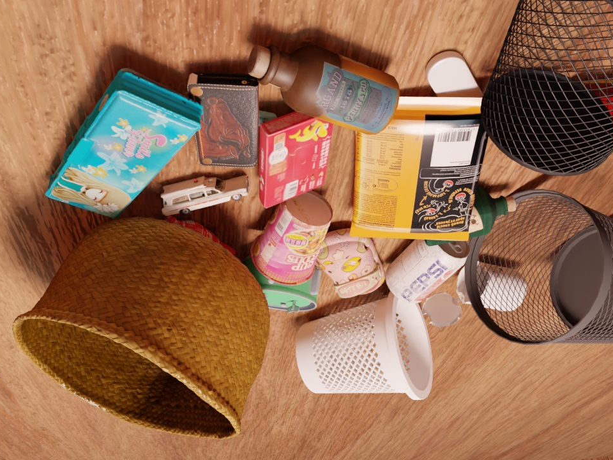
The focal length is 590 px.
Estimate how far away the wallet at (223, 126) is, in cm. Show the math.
Endpoints: (222, 73), (222, 166)
True size ≈ 10.2 cm
Size in the image = 166 - 73 = 93 px
Depth = focal length · true size / size in the image = 590 · 10.2 / 93 = 64.7 cm
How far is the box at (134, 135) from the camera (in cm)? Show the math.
Endpoints: (166, 88), (83, 209)
True size ≈ 16.1 cm
Size in the image = √((166 - 83)² + (209 - 88)²) = 147 px
Depth = focal length · true size / size in the image = 590 · 16.1 / 147 = 64.6 cm
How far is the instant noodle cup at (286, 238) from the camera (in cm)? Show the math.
Endpoints: (311, 191), (278, 283)
True size ≈ 13.4 cm
Size in the image = √((311 - 278)² + (283 - 191)²) = 98 px
Depth = focal length · true size / size in the image = 590 · 13.4 / 98 = 80.7 cm
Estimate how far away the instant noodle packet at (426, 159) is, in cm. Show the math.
Endpoints: (418, 97), (418, 239)
True size ≈ 17.7 cm
Size in the image = 239 - 97 = 142 px
Depth = focal length · true size / size in the image = 590 · 17.7 / 142 = 73.5 cm
